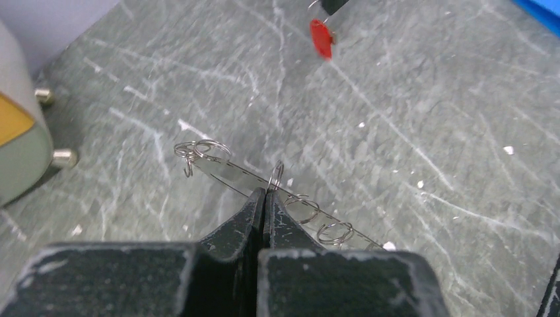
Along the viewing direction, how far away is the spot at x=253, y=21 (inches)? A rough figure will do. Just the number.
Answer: 17
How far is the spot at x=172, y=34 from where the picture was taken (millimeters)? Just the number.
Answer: 453
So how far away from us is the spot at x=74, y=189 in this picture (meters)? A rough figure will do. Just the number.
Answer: 0.36
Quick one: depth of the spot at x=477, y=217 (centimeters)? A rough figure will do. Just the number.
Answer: 29
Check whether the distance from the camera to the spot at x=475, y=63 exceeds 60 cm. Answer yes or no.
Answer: No.
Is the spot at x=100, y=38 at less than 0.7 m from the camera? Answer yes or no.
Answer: Yes.
